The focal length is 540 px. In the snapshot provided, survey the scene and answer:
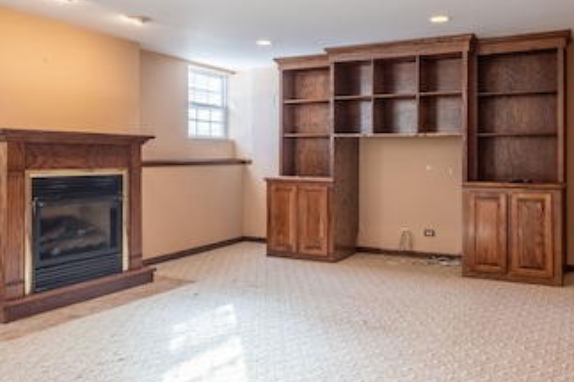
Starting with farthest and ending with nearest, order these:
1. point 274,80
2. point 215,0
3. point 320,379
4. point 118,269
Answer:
point 274,80, point 118,269, point 215,0, point 320,379

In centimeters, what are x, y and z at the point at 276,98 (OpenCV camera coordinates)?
(-13, -123, 709)

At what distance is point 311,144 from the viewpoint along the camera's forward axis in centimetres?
672

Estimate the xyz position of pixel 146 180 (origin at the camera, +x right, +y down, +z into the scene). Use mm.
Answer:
(-1504, -123, 5893)

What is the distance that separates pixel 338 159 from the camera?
607 cm

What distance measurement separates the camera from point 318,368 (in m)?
3.01

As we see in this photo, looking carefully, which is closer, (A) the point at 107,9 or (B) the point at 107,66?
(A) the point at 107,9

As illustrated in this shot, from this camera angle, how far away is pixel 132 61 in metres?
5.66

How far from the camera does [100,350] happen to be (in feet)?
11.0

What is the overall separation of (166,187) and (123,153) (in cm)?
119

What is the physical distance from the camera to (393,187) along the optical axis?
6.25 m

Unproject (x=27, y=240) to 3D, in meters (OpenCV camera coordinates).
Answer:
(-1.95, 0.37, 4.19)

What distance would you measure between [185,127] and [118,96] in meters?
1.23

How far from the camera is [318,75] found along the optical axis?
6.50 m

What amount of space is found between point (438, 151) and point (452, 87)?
72 cm

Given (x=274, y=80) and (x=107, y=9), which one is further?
(x=274, y=80)

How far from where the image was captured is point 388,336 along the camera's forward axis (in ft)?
11.5

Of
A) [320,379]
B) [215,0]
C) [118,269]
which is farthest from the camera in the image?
[118,269]

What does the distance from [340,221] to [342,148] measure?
0.83 m

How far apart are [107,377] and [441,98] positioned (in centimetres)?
437

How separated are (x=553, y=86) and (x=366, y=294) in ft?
9.27

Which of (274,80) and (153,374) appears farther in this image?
(274,80)

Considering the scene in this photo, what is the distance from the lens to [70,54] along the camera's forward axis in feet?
16.5
